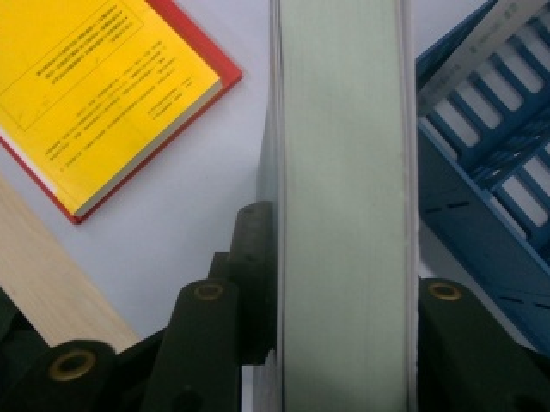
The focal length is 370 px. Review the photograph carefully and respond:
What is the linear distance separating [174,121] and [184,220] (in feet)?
0.249

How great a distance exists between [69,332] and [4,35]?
23.3cm

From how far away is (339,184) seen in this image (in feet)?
0.206

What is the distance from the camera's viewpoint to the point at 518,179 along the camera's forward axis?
299 mm

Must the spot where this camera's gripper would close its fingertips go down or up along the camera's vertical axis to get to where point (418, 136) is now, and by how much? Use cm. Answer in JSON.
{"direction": "up", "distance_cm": 4.7}

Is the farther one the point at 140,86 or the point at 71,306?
the point at 71,306

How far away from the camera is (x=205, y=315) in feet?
0.222

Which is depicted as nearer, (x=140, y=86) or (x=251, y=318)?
(x=251, y=318)

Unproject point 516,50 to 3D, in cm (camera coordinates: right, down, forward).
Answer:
(19.9, -12.8, 30.9)

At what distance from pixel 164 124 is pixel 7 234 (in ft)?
0.549

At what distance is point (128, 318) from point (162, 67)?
7.46 inches

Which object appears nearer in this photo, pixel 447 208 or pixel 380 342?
pixel 380 342

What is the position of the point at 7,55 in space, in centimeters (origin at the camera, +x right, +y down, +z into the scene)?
(-19.7, -11.1, 27.1)

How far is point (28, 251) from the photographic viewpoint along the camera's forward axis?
0.990 ft

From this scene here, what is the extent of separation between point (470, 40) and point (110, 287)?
0.291m

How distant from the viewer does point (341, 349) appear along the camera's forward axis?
6.3 centimetres

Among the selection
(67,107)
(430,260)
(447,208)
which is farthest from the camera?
(430,260)

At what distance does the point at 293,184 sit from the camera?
63 mm

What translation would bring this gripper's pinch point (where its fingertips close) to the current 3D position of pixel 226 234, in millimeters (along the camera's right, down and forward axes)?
(-45, 15, 176)

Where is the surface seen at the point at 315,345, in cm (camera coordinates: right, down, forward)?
(0.7, 2.3, 6.3)

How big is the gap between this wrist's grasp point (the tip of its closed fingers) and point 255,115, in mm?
204

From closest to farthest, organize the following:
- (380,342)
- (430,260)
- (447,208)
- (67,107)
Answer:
1. (380,342)
2. (447,208)
3. (67,107)
4. (430,260)

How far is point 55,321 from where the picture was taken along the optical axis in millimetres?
297

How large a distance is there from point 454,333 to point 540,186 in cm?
30.0

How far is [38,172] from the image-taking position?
0.263 m

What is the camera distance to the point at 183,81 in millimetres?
270

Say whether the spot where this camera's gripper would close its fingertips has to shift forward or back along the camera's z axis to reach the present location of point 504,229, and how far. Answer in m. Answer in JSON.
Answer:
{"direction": "forward", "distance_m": 0.095}
